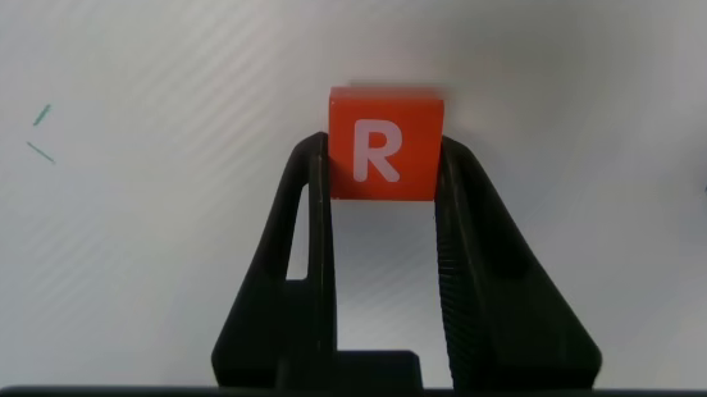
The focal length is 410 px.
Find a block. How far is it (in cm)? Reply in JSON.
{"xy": [383, 119], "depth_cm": 10.8}
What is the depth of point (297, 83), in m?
0.130
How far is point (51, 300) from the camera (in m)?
0.164
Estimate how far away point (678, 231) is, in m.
0.148
